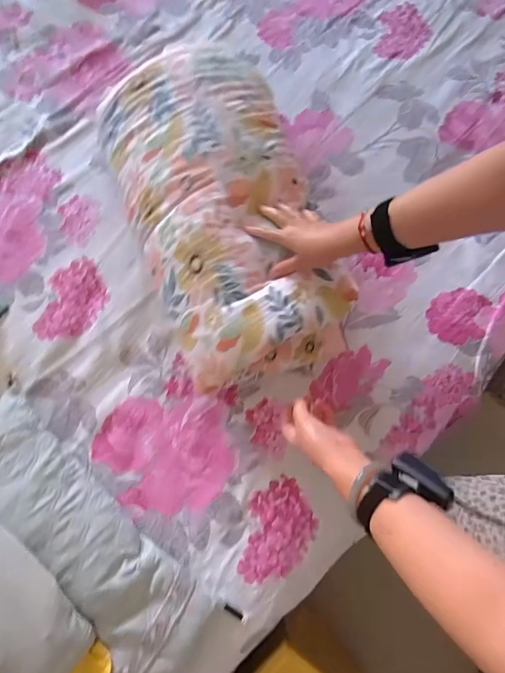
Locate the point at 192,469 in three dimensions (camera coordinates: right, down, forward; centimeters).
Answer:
(-10.5, 23.1, 67.4)

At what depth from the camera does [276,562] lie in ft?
2.057

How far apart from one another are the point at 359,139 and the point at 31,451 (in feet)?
2.879

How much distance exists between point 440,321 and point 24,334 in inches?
30.85

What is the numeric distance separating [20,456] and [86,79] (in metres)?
0.840

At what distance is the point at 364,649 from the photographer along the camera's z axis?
3.139 feet

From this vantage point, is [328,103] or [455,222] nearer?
[455,222]

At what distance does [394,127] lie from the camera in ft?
2.827

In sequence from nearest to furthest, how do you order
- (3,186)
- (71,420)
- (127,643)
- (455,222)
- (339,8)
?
(455,222)
(127,643)
(71,420)
(3,186)
(339,8)

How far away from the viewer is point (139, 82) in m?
0.662

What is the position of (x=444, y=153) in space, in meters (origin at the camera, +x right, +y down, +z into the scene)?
(0.421, -0.401, 0.851)

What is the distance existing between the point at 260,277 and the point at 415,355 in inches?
13.77

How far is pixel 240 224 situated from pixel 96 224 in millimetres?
337

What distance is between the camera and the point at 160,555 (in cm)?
60.6

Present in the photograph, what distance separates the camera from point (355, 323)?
0.750 m

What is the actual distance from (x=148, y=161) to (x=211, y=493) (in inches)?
22.25

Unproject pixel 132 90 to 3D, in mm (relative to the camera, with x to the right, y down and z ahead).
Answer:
(-206, -422, 666)

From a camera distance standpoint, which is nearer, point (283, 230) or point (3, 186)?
point (283, 230)

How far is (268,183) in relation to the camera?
0.639 meters

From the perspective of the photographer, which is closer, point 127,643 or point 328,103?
point 127,643

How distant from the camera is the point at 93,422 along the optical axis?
0.699m

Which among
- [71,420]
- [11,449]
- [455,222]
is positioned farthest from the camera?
[71,420]

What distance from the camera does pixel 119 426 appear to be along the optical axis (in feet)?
2.253
